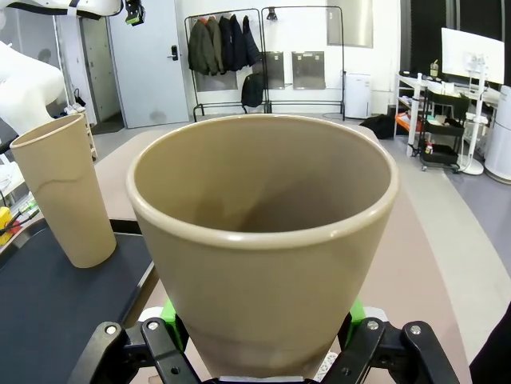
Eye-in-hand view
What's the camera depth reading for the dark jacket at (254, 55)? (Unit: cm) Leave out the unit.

326.4

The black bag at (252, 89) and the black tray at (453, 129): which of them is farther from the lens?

black bag

